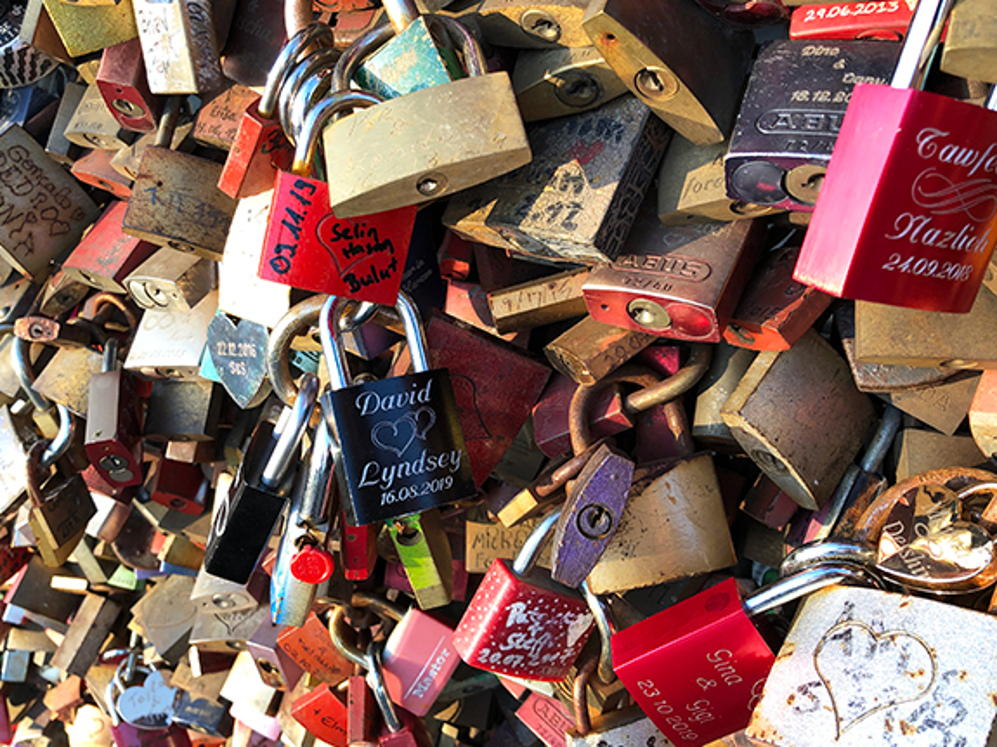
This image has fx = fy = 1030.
* **the pink padlock seen at 413,654 farther than the padlock seen at 711,654 by:** 11.2 centimetres
* **range to the brass padlock seen at 567,188:** 30.3 centimetres
* **depth to the black padlock seen at 394,430:** 29.7 centimetres
* **depth at the spot at 632,146:** 29.8 centimetres
* **lens-to-spot at 784,435 distance:** 30.6 centimetres
